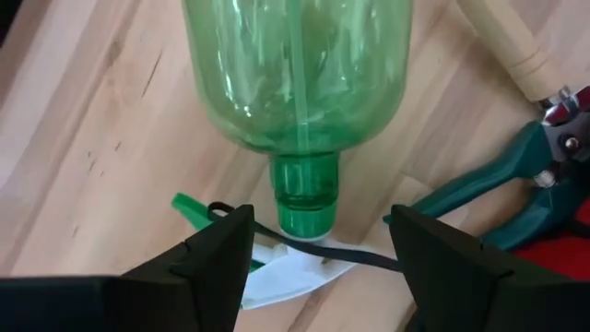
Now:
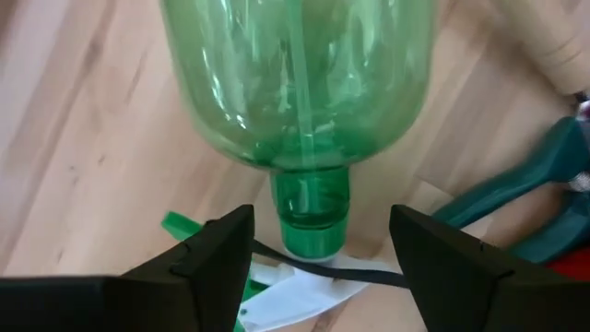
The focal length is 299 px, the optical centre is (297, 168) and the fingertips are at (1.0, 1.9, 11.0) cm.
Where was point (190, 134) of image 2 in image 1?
[200, 124]
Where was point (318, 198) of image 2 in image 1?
[311, 181]
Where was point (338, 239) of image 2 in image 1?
[328, 220]
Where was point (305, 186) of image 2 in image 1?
[300, 170]
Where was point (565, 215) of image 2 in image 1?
[531, 208]
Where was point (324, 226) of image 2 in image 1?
[316, 208]
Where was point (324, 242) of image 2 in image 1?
[316, 222]
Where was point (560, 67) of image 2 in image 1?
[528, 77]
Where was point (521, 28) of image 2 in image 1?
[493, 41]
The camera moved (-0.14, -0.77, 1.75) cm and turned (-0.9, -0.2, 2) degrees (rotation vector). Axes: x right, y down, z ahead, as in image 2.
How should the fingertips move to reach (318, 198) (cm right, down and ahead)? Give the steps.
In image 1: (311, 181)
Lens distortion: small
With the camera's turn undone = (311, 181) rotated by (0.9, 0.2, -2) degrees = (312, 176)
Disparity in y = 176 − 198 = -22 px
Pixels from centre = 176 − 168 = 8 px
Depth = (focal length × move down − pixels from centre × move ahead) / disparity = (299 × (-0.77) − 8 × 1.75) / (-22) = (-230.23 − 14) / (-22) = -244.23 / (-22) = 11.1 cm
Right of the camera = (x − centre x) × depth / focal length = (318 − 297) × 11.1 / 299 = 0.8 cm
Down from the camera = (y − centre y) × depth / focal length = (198 − 168) × 11.1 / 299 = 1.1 cm
Offset = (right, down, depth) − fingertips = (0.8, 1.1, 11.1) − (1.0, 1.9, 11.0) = (-0.2, -0.8, 0.1) cm
Would closing now pinch that exact spot? yes
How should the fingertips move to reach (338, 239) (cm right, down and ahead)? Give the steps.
In image 1: (328, 220)
Lens distortion: small
With the camera's turn undone = (328, 220) rotated by (0.9, 0.2, -2) degrees = (331, 214)
Disparity in y = 214 − 239 = -25 px
Pixels from centre = 214 − 168 = 46 px
Depth = (focal length × move down − pixels from centre × move ahead) / disparity = (299 × (-0.77) − 46 × 1.75) / (-25) = (-230.23 − 80.5) / (-25) = -310.73 / (-25) = 12.4 cm
Right of the camera = (x − centre x) × depth / focal length = (338 − 297) × 12.4 / 299 = 1.7 cm
Down from the camera = (y − centre y) × depth / focal length = (239 − 168) × 12.4 / 299 = 2.9 cm
Offset = (right, down, depth) − fingertips = (1.7, 2.9, 12.4) − (1.0, 1.9, 11.0) = (0.7, 1.0, 1.4) cm
Would closing now pinch that exact spot? maybe
